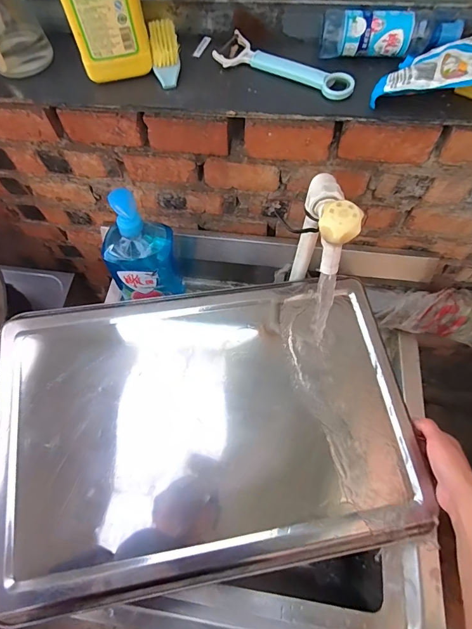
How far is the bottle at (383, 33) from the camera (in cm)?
46.1
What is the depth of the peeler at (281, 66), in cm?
47.1
